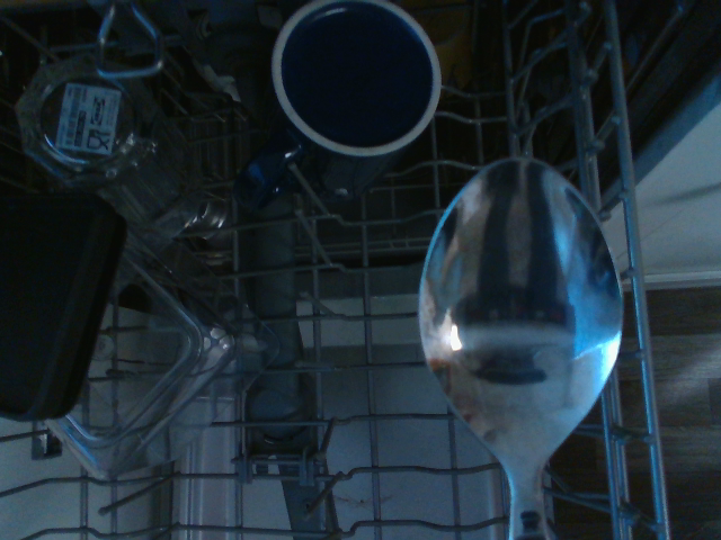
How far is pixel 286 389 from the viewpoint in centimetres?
42.5

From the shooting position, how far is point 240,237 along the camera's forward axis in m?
0.438

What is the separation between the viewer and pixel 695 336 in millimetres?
979

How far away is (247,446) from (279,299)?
0.098 metres

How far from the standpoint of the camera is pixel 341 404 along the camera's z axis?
29.58 inches

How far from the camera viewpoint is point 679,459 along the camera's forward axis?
95.4cm

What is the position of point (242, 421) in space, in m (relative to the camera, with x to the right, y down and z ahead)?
(-0.074, 0.099, 0.429)

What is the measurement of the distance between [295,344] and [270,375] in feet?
0.081

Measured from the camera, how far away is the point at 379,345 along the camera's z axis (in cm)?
72.3

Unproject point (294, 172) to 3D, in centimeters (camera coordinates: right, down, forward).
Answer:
(-3.2, -4.4, 33.2)

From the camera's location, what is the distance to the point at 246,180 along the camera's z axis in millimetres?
334

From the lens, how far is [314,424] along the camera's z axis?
1.360ft

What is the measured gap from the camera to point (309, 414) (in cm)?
43.9

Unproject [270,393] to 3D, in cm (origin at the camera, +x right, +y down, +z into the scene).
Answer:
(-5.6, 8.1, 42.4)
